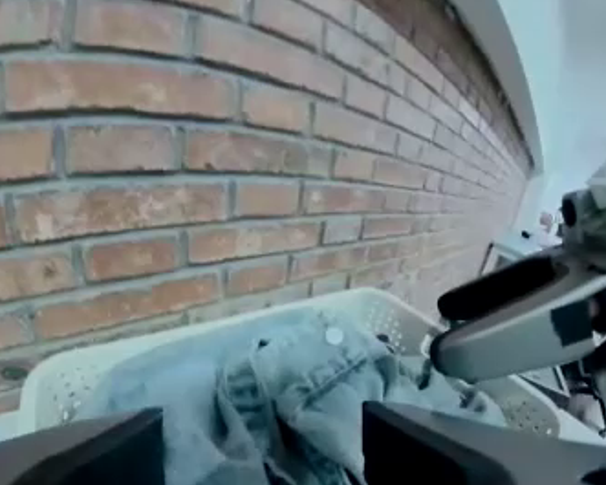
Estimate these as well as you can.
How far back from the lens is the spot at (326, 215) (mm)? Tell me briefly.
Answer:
Somewhere near 470 mm.
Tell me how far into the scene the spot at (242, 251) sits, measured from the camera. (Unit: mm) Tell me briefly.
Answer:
Maybe 373 mm.
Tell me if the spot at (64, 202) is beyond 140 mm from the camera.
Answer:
yes
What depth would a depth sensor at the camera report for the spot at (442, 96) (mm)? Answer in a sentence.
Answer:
I'd say 621 mm.
